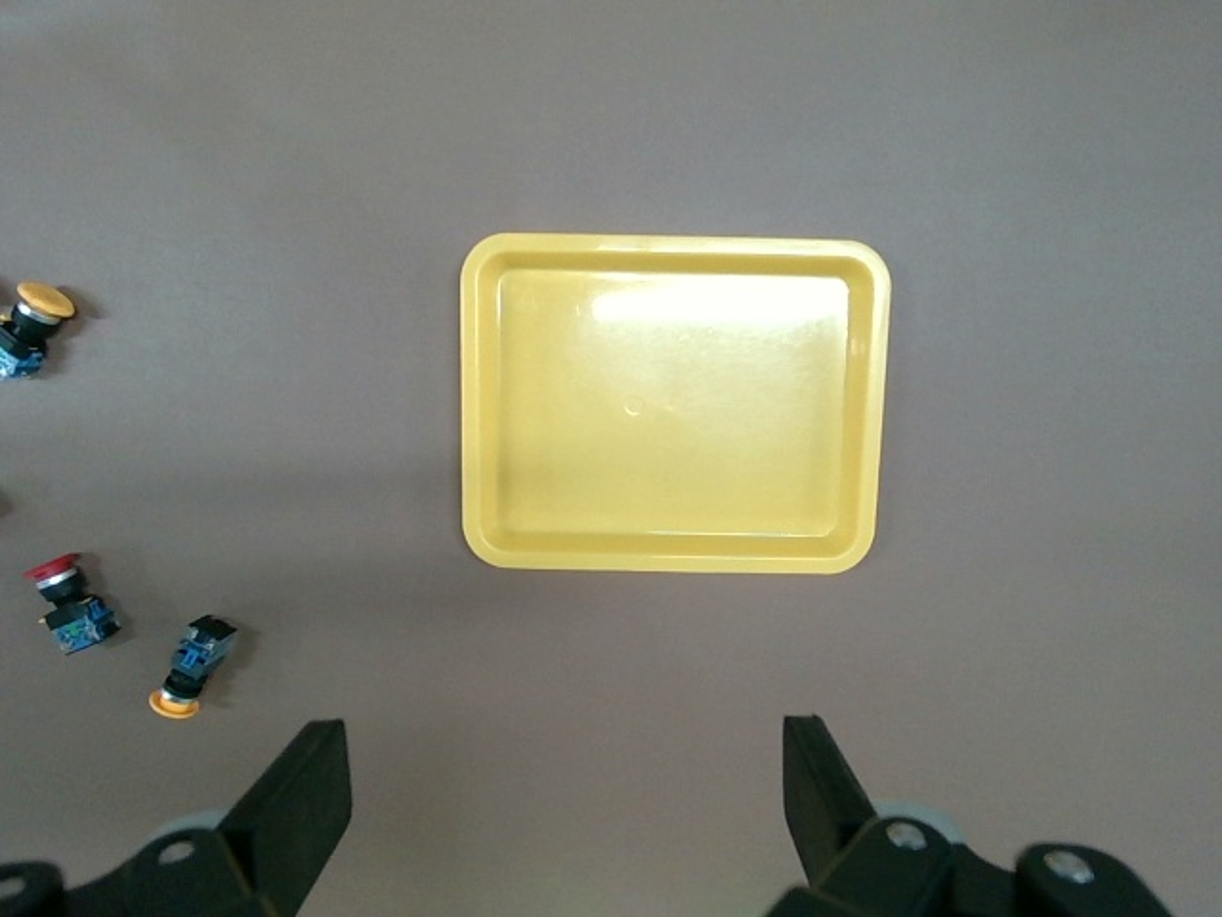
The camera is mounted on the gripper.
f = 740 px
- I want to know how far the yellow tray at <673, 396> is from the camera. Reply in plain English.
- Roughly 23.9 inches.
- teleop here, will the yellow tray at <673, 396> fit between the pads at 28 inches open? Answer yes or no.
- yes
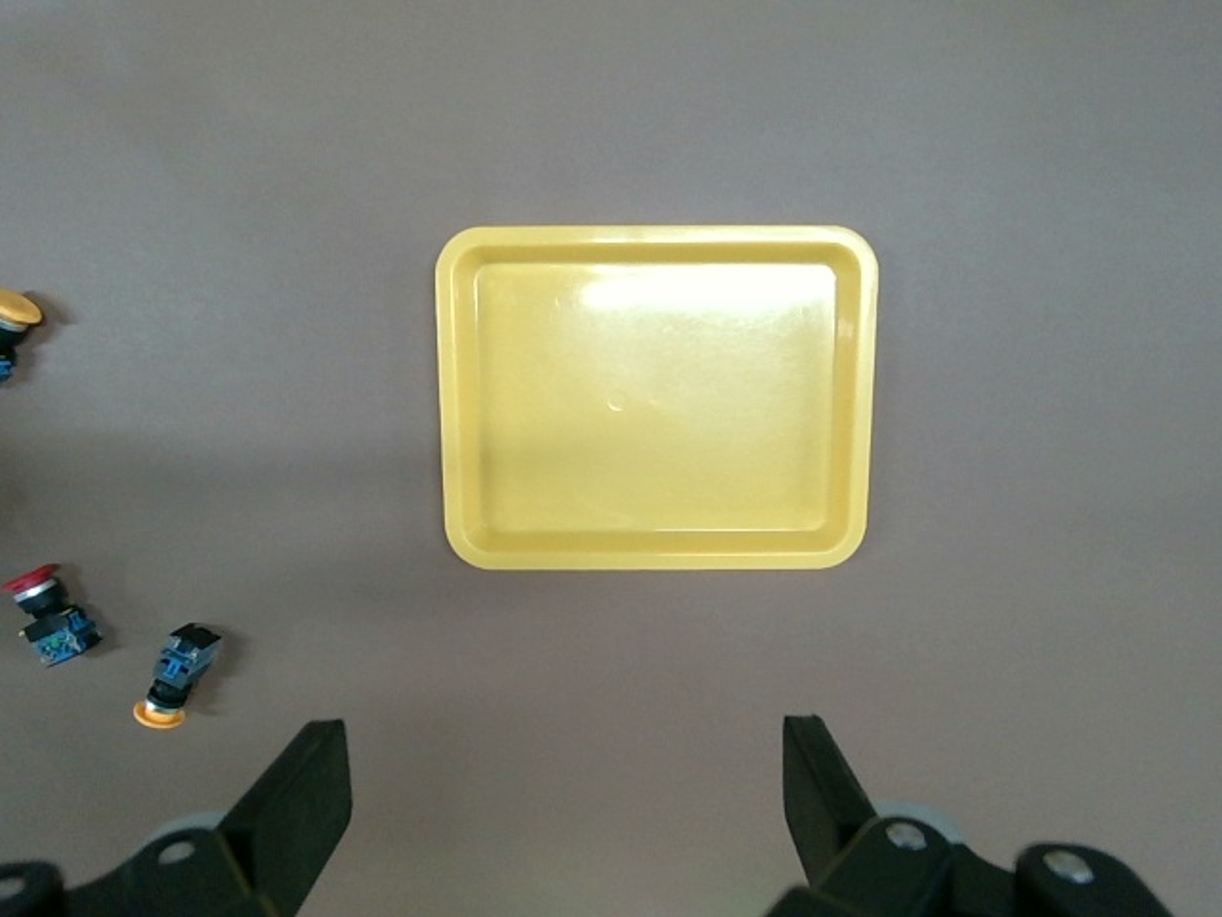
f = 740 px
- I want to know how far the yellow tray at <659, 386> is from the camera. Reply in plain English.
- Roughly 23.3 inches.
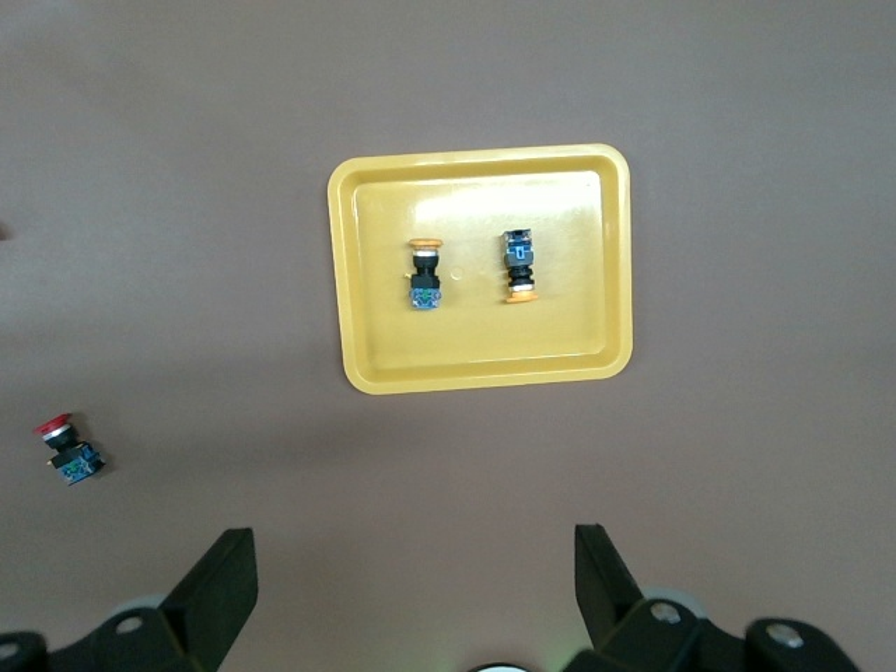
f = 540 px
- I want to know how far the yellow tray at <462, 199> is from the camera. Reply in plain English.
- Roughly 24.5 inches.
